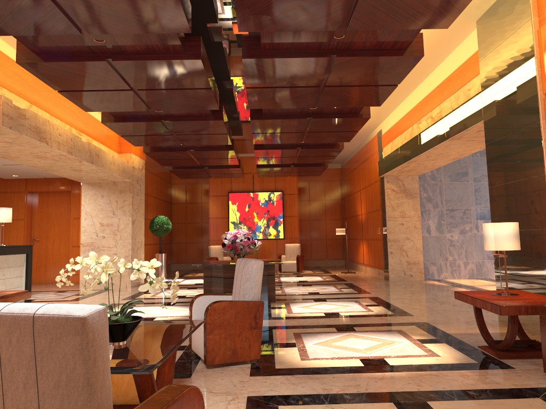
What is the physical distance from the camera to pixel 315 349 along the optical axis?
4.96m

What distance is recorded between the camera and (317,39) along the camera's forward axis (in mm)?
5298

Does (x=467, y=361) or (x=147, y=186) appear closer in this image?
(x=467, y=361)

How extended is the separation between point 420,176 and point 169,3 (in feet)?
32.2

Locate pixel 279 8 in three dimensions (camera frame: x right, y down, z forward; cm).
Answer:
(6, -164, 437)

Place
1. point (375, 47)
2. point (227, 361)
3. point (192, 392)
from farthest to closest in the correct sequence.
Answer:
point (375, 47) → point (227, 361) → point (192, 392)

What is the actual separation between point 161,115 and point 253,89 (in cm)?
238

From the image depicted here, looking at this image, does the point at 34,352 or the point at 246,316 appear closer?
the point at 34,352

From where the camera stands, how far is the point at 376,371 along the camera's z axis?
4070 millimetres

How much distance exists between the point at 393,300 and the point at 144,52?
237 inches

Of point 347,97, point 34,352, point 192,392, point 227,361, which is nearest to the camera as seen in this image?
point 34,352

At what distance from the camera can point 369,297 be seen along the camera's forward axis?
8.97 m

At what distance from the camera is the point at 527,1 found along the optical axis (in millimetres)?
5441

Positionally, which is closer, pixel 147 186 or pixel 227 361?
pixel 227 361

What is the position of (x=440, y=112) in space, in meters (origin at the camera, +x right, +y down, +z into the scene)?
(2.99, -1.31, 8.42)

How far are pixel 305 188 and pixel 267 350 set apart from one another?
1456 cm

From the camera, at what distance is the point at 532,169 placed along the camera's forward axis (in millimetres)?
5408

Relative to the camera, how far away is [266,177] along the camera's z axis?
53.5 feet

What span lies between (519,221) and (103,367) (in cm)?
550

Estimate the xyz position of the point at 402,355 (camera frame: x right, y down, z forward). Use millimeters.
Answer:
(1262, 1659, 4610)

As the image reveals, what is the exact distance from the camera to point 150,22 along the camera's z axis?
459 cm

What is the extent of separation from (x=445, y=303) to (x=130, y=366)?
6683mm

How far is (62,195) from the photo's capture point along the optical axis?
1397 centimetres
